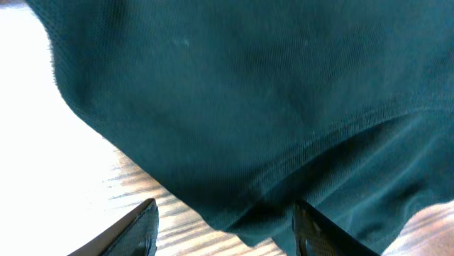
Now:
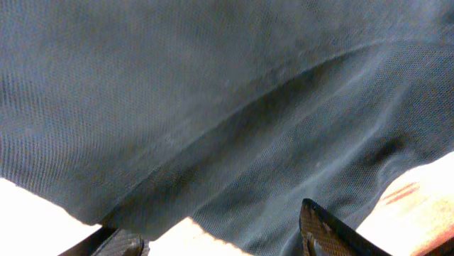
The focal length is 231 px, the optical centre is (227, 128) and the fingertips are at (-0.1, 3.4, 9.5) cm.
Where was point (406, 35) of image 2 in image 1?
[438, 106]
